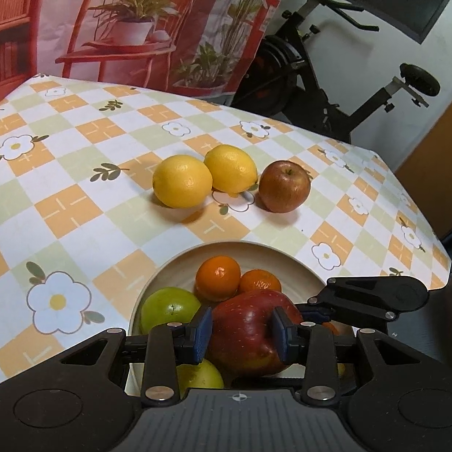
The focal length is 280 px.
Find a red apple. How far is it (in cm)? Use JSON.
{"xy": [240, 345], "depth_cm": 15.0}
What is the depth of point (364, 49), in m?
1.078
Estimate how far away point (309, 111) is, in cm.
121.9
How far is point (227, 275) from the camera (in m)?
0.215
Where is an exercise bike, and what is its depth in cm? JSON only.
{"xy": [268, 90], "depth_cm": 126.8}
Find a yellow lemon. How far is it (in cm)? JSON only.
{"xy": [181, 181], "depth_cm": 25.0}
